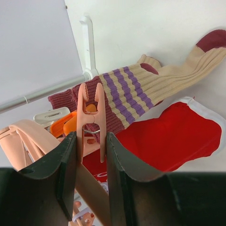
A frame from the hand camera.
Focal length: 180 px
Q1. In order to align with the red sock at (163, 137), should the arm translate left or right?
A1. right

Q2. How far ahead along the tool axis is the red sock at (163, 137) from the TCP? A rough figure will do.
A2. ~6cm

